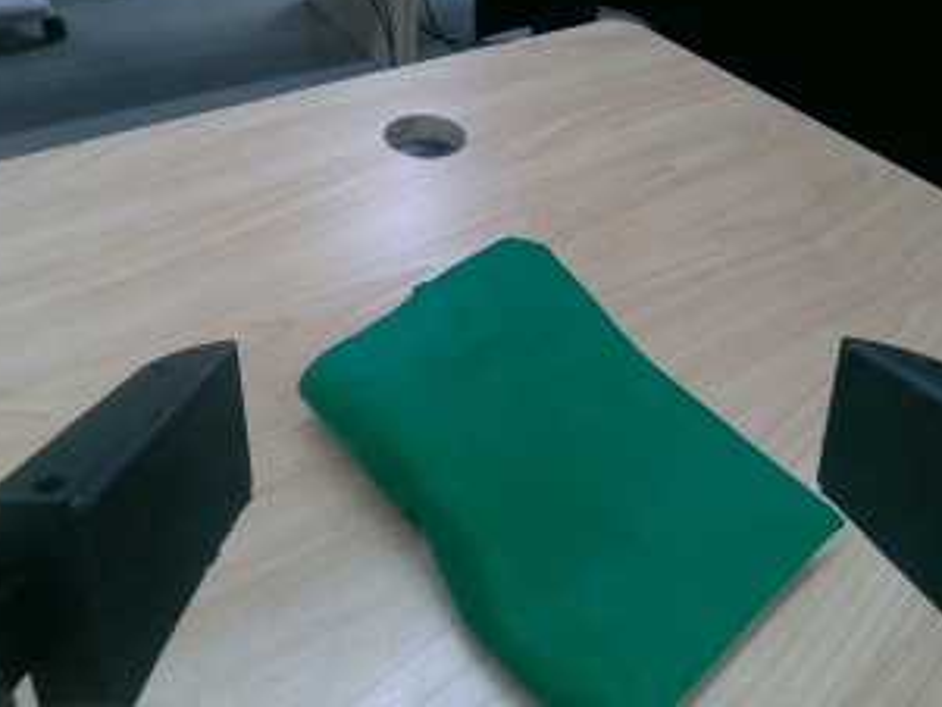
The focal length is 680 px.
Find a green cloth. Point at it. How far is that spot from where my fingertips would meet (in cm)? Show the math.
Where the fingertips would meet: at (521, 376), depth ~ 11.4 cm
Green cloth: at (621, 530), depth ~ 21.8 cm
Forward = object depth - fingertip depth = 21.8 - 11.4 = 10.4 cm
Right of the fingertips ~ 4.1 cm
Down from the fingertips ~ 5.6 cm
Total distance = sqrt(forward**2 + right**2 + down**2) = sqrt(10.4**2 + 4.1**2 + 5.6**2) = 12.5 cm
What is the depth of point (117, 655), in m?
0.063
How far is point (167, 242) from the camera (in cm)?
32.6
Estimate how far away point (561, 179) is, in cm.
38.7
